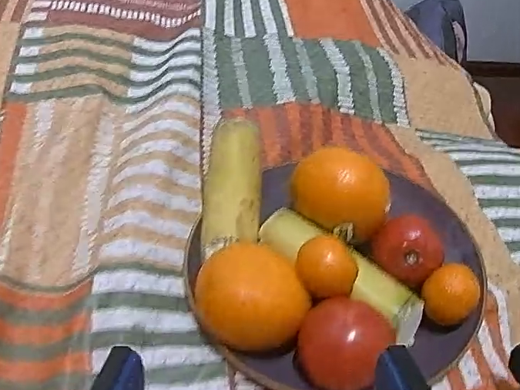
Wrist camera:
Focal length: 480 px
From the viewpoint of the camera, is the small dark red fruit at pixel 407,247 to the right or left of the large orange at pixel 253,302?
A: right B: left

A

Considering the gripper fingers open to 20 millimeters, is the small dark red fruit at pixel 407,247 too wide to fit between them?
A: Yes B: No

A

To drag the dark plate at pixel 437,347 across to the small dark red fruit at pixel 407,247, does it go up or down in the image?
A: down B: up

B

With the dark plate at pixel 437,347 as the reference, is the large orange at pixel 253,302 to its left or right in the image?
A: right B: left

B

